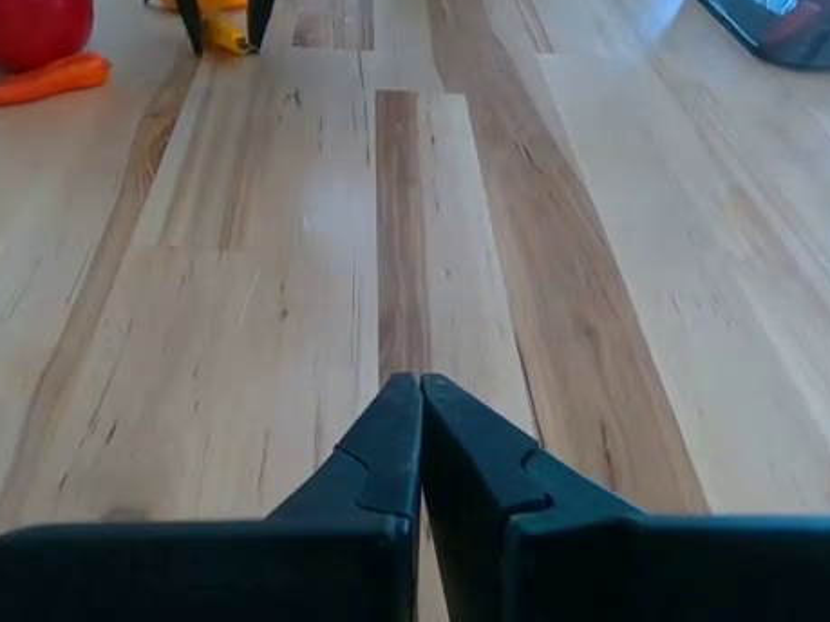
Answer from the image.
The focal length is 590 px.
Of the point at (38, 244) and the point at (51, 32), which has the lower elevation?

point at (38, 244)

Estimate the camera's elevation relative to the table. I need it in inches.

5.8

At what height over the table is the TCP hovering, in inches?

2.1

